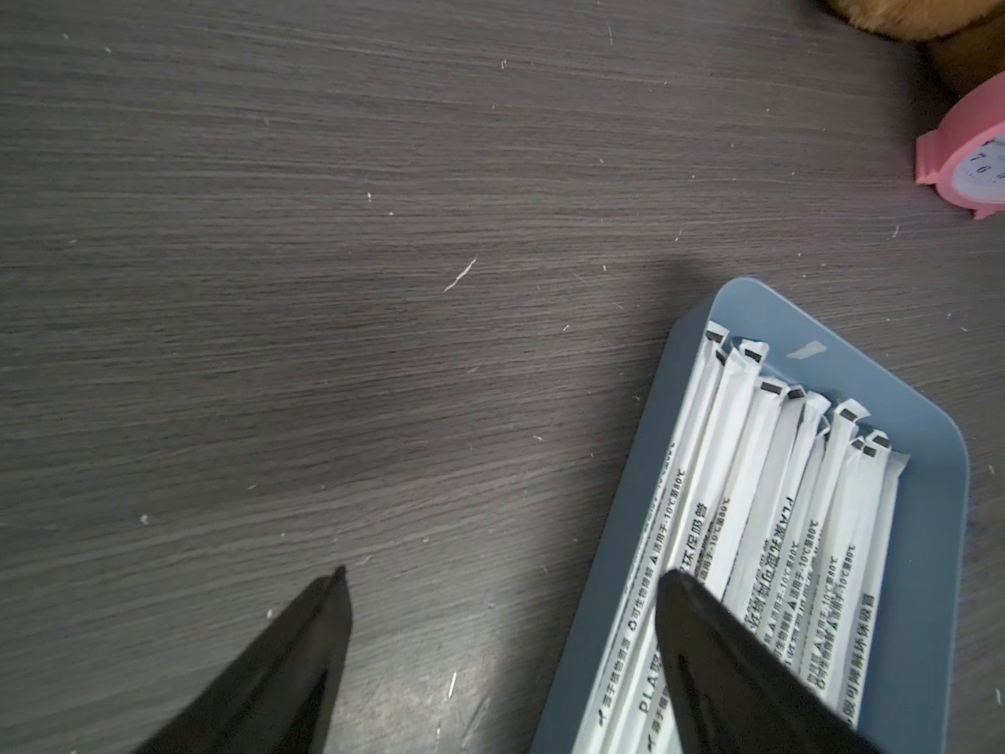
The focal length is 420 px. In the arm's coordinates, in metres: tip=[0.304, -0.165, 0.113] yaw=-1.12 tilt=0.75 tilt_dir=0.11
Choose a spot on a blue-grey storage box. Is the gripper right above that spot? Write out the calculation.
Blue-grey storage box: at (905, 708)
Spot straight below the gripper: (427, 539)
Error right in the picture ≈ 0.239 m
Error up in the picture ≈ -0.082 m
Picture right, in the arm's axes = (cos(yaw), sin(yaw)) = (cos(-1.12), sin(-1.12)) = (0.436, -0.900)
Picture up, in the arm's axes = (-sin(yaw), cos(yaw)) = (0.900, 0.436)
Move = error right × picture right + error up × picture up = 0.239 × (0.436, -0.900) + (-0.082) × (0.900, 0.436) = (0.030, -0.251) m
Target = tip + move = (0.304, -0.165) + (0.030, -0.251) = (0.334, -0.416) m
Distance to move = √(0.030² + (-0.251)²) = 0.253 m
Lined up (within 0.02 m)? 0.253 ≥ 0.02, so no
